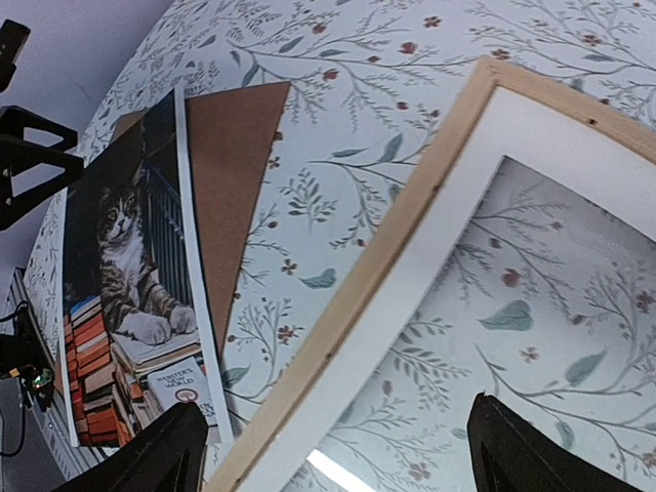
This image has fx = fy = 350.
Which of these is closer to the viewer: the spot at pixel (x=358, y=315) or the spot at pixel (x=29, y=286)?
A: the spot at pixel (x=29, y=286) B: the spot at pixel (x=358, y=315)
B

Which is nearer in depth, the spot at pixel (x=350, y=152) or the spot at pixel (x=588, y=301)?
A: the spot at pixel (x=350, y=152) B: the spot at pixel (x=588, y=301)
B

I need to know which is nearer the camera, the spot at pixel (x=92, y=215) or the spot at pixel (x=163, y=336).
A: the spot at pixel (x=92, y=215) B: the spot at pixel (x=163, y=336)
B

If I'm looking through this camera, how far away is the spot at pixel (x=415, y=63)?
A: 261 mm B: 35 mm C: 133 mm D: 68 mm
A

